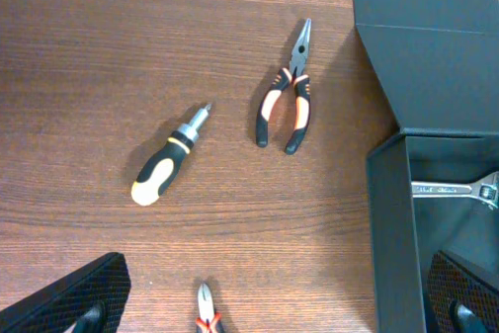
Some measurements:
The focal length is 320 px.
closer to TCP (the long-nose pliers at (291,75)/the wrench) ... The long-nose pliers
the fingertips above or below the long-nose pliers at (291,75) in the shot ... Below
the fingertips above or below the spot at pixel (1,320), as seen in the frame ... Above
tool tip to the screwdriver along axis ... 18cm
